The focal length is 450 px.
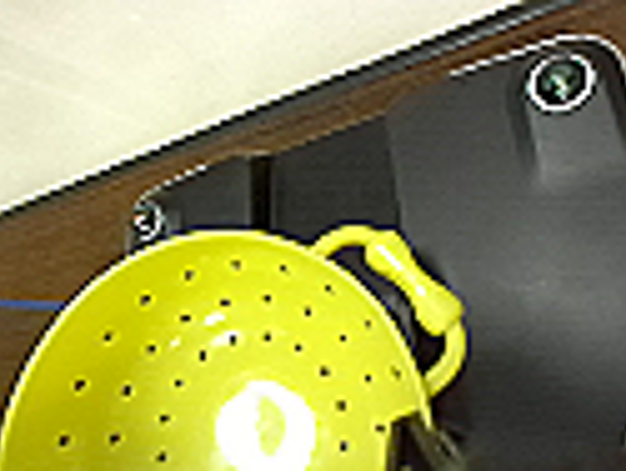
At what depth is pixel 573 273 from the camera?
363 millimetres

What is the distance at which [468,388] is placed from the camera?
1.263ft

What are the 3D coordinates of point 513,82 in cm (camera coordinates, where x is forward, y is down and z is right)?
(42.0, -14.8, 19.3)

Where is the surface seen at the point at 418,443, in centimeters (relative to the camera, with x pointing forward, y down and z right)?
(11.5, 5.4, 2.7)

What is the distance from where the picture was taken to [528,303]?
14.85 inches

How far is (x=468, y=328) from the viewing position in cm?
39.1

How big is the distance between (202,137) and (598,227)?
70.6 cm

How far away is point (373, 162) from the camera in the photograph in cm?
53.6

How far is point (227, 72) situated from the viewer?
2.545ft

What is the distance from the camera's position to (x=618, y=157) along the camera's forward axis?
0.361 m

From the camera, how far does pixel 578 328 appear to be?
35.1 centimetres

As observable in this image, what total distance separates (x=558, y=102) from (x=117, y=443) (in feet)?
1.362

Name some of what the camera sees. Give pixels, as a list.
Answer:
- yellow perforated bowl [217, 378]

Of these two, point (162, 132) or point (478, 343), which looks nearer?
point (478, 343)

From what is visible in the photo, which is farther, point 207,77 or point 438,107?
point 207,77

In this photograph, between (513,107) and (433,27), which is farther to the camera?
(433,27)

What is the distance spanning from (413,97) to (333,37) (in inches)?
11.74

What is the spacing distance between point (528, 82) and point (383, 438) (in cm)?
37.8
